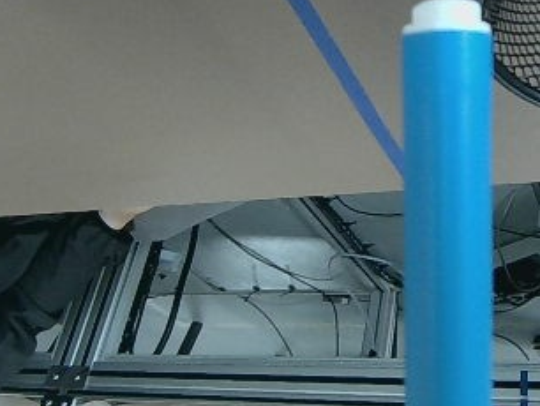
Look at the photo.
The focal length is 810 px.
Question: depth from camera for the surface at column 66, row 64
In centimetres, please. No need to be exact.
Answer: 45 cm.

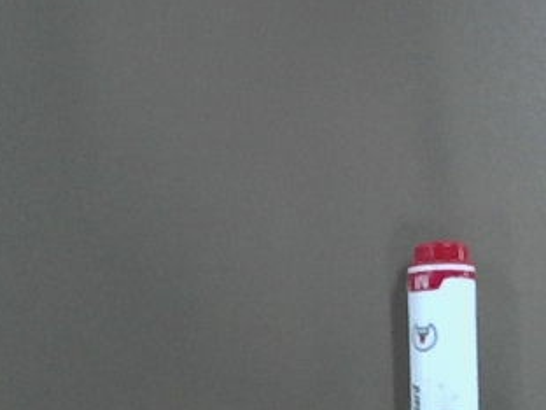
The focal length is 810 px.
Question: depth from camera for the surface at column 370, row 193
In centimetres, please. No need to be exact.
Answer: 19 cm.

